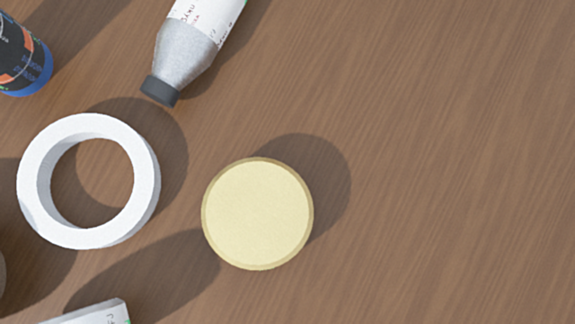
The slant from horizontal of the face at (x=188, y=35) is 13°.
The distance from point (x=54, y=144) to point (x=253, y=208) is 6.5 inches.
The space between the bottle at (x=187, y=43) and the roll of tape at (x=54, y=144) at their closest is 1.1 inches.
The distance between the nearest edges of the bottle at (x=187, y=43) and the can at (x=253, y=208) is 2.6 inches.
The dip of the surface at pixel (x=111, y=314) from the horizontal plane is 68°.
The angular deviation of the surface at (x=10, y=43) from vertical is 0°.
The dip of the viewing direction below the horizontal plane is 81°.
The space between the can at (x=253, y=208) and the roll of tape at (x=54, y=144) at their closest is 1.6 inches.
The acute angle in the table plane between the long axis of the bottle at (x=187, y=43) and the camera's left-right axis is 63°.
